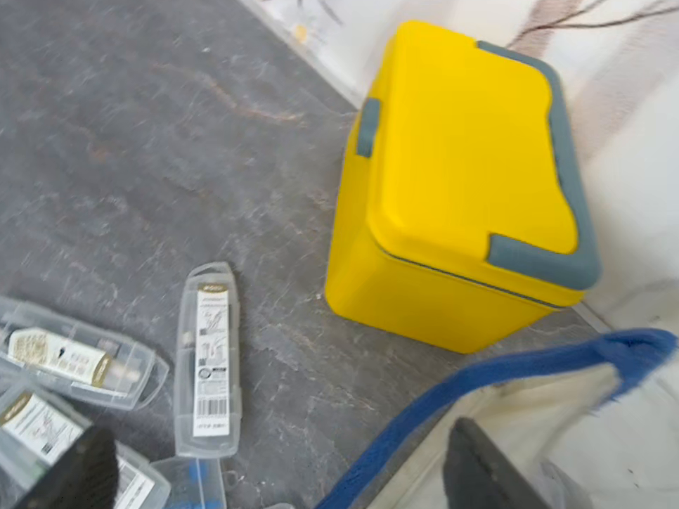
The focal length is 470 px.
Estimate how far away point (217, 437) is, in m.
0.325
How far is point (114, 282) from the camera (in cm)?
40.3
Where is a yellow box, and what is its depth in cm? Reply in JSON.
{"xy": [461, 252], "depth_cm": 30.6}
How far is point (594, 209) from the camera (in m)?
0.451
